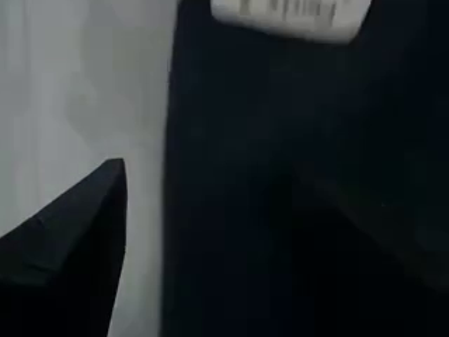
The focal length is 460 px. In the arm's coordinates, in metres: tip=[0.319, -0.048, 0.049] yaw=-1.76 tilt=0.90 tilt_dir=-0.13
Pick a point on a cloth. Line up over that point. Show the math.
Cloth: pixel (341, 114)
Spot straight below the gripper: (201, 228)
Offset right in the image ~ 0.048 m
Offset up in the image ~ 0.036 m
Image right, in the arm's axes = (cos(yaw), sin(yaw)) = (cos(-1.76), sin(-1.76)) = (-0.188, -0.982)
Image up, in the arm's axes = (-sin(yaw), cos(yaw)) = (0.982, -0.188)
Move = offset right * image right + offset up * image up = 0.048 * (-0.188, -0.982) + 0.036 * (0.982, -0.188) = (0.026, -0.054) m
Goal = tip + move = (0.319, -0.048) + (0.026, -0.054) = (0.345, -0.102) m
Length of the move = sqrt(0.026**2 + (-0.054)**2) = 0.060 m
Lined up to begin with (within 0.02 m)? 0.060 >= 0.02, so no
